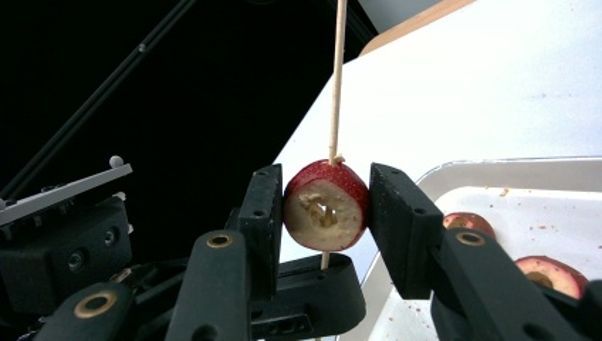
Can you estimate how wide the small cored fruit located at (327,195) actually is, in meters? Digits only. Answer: 0.024
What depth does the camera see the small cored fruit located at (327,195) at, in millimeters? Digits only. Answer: 84
